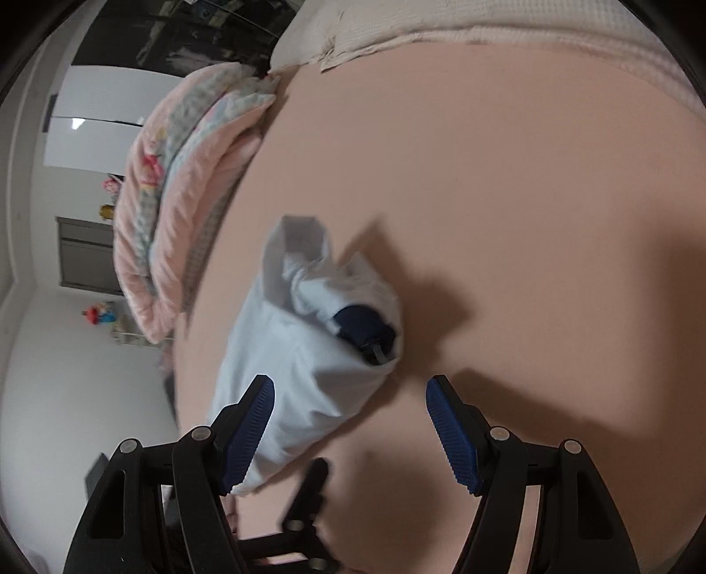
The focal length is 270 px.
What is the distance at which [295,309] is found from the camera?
0.421 ft

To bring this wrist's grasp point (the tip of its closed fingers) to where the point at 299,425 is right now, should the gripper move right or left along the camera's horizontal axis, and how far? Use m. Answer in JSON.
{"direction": "left", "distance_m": 0.035}

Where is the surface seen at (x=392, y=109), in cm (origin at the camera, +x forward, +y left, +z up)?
(20.0, -3.5, 17.7)

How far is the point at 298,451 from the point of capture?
0.611 ft

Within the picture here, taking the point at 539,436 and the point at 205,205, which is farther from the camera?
the point at 205,205

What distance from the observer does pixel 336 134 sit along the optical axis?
0.266m

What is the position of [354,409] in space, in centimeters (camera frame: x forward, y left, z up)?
(14.7, -0.1, -5.9)

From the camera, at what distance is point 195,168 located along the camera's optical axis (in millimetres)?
487

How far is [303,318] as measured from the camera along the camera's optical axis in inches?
4.90

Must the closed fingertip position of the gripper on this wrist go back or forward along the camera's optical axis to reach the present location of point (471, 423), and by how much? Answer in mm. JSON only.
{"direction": "back", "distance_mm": 50}

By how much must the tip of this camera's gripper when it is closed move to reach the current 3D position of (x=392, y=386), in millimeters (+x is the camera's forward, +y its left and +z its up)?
(34, -23, -14)

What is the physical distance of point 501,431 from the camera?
0.073 meters

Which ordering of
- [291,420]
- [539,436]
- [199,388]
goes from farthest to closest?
[199,388] → [291,420] → [539,436]

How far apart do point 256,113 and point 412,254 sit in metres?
0.545

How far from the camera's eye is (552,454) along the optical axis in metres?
0.062

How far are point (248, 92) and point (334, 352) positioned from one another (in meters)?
0.664

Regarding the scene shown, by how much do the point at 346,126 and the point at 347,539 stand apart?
39.8 cm

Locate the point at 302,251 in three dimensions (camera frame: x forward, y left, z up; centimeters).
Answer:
(15.5, 2.9, 3.1)

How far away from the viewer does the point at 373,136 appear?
215mm

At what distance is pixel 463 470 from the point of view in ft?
0.229

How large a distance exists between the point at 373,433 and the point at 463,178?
17.1cm

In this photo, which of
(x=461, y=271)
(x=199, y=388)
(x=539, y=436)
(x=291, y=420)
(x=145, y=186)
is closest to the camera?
(x=539, y=436)

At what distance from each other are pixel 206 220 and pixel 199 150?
24.4cm

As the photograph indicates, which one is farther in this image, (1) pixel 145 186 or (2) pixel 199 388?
(2) pixel 199 388

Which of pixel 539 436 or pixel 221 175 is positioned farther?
pixel 221 175

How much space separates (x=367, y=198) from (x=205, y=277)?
0.706 m

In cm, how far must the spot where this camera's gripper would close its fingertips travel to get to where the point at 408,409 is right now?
4.5
